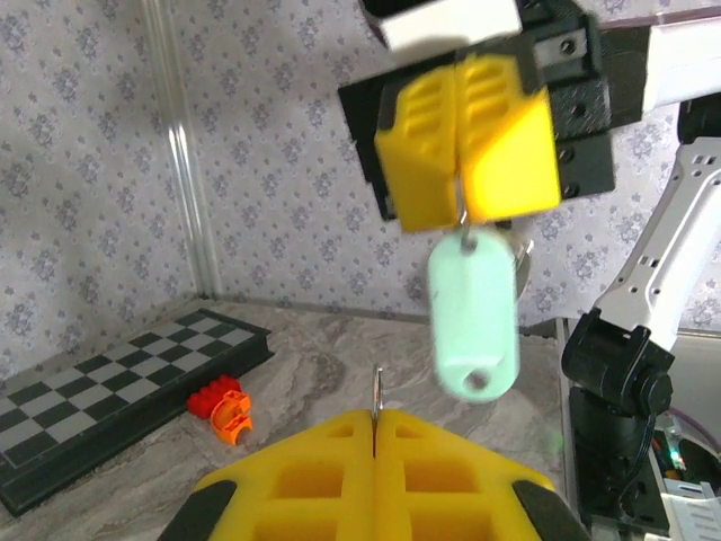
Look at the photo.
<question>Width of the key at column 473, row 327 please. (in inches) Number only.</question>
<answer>0.9</answer>
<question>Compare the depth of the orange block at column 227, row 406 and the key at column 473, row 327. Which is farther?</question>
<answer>orange block</answer>
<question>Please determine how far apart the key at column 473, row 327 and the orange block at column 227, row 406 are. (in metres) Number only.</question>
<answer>0.506</answer>
